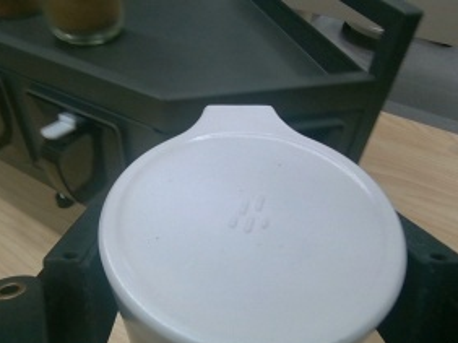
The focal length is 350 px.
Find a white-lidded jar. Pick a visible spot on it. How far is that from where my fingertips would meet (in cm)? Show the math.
Where the fingertips would meet: pixel (231, 216), depth ≈ 11.2 cm
White-lidded jar: pixel (254, 244), depth ≈ 7.2 cm
Forward = object depth - fingertip depth = 7.2 - 11.2 = -4.0 cm
Right of the fingertips ≈ 0.1 cm
Down from the fingertips ≈ 0.3 cm
Distance = √(forward² + right² + down²) = √((-4.0)² + 0.1² + 0.3²) = 4.0 cm
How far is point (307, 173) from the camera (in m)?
0.086
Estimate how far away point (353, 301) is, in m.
0.063
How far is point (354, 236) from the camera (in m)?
0.073
